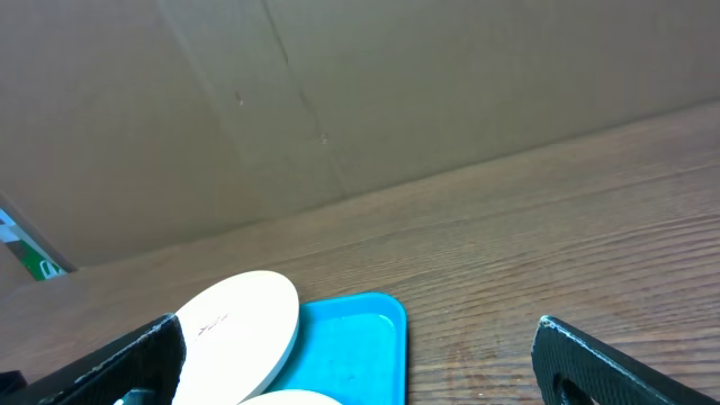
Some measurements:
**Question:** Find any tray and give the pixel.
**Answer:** column 360, row 336

